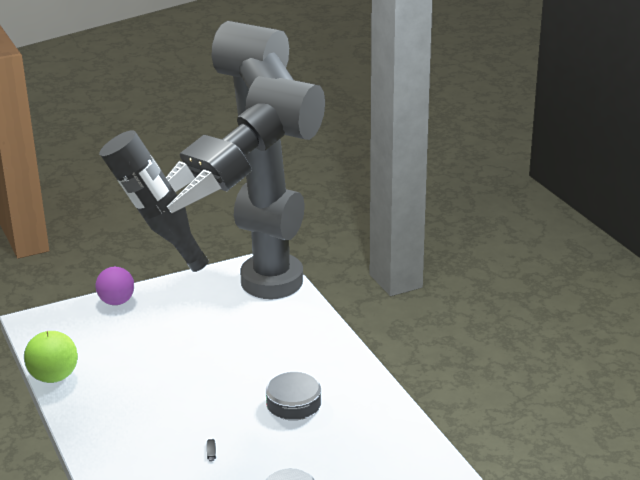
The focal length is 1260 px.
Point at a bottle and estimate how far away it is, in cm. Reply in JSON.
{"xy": [151, 194], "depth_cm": 180.6}
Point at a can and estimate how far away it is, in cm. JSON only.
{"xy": [293, 396], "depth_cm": 189.8}
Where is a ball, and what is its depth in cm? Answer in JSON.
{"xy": [115, 286], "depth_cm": 214.3}
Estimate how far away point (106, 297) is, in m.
2.150
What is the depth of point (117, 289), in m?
2.144
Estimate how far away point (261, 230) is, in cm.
214.2
